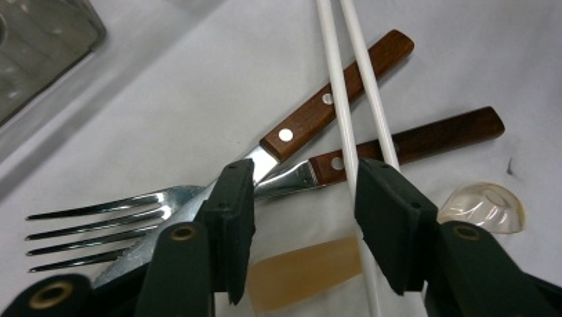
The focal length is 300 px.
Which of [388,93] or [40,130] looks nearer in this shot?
[40,130]

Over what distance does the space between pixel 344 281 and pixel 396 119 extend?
8.2 centimetres

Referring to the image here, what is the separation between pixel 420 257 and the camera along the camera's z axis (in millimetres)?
68

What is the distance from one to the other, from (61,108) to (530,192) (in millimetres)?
224

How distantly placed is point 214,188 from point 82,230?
2.85 inches

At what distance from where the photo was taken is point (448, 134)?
0.139 m

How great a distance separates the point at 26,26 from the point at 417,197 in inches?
5.74

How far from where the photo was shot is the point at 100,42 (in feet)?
0.472

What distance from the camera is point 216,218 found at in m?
0.070

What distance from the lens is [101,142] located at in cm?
13.1

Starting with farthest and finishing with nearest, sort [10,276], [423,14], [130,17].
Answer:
1. [423,14]
2. [130,17]
3. [10,276]

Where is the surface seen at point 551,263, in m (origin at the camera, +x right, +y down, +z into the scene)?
(0.122, 0.048, 0.134)

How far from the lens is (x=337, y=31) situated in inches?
6.53

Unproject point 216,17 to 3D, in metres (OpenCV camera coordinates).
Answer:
(-0.035, -0.075, 0.160)

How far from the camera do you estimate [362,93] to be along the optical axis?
145 mm

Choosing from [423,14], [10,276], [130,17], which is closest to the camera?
[10,276]

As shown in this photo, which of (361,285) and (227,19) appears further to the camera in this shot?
(227,19)

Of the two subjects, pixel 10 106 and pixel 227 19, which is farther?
pixel 227 19

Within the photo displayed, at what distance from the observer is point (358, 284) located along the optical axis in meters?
0.122

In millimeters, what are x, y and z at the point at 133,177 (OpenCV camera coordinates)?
(-63, 8, 127)

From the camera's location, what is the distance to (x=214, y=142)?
5.37 inches

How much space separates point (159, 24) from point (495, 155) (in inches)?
7.23

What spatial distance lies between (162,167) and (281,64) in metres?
0.078
